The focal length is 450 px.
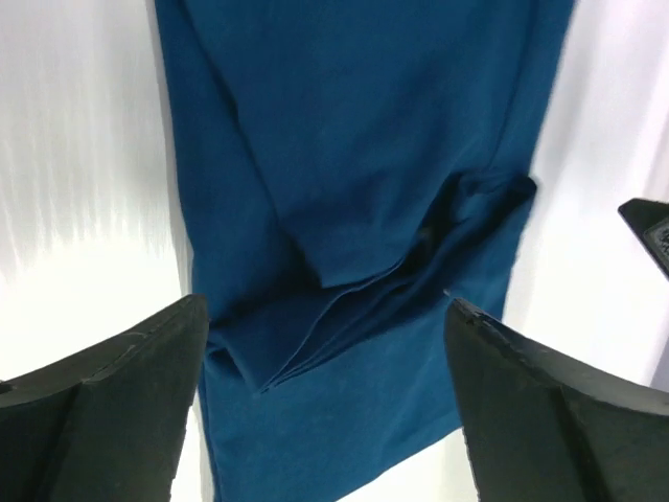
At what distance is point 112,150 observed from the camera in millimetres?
170

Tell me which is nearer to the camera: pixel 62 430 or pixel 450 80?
pixel 62 430

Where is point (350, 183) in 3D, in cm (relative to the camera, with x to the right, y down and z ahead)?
(0.8, -3.4, 22.7)

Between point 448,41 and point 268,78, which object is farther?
point 448,41

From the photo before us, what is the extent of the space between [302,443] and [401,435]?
85 millimetres

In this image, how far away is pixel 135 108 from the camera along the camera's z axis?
6.70 inches

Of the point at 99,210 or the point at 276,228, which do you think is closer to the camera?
the point at 99,210

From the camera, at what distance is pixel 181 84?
0.172 meters

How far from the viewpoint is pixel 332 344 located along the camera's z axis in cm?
24.7

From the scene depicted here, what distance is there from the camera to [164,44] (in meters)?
0.164

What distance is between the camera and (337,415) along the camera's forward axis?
0.268 metres

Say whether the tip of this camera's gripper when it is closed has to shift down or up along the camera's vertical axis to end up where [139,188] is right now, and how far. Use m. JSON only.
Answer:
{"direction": "up", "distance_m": 0.045}

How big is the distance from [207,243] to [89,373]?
0.120 meters

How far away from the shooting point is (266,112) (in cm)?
19.3

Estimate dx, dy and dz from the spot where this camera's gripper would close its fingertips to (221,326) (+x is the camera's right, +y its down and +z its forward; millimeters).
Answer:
(-49, 16, 61)

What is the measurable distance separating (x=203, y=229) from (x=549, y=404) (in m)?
0.154

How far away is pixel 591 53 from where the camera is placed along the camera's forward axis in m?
0.313

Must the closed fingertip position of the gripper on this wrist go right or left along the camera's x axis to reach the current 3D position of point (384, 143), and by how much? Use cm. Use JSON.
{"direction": "right", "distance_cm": 3.0}

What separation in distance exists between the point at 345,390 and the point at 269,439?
0.167 ft

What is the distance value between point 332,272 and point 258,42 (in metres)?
0.108

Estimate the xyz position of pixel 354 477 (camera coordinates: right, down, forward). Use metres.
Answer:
(0.013, 0.148, 0.295)

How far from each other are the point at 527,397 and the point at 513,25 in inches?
9.57

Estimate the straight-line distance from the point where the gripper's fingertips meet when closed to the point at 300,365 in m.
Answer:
0.092

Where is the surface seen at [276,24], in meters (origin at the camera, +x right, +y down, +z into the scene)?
(-0.024, -0.093, 0.184)

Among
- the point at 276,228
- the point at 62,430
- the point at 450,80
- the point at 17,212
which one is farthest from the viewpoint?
the point at 450,80

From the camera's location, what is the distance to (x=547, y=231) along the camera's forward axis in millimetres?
357

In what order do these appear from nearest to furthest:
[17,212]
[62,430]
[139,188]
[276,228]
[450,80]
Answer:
[62,430] < [17,212] < [139,188] < [276,228] < [450,80]
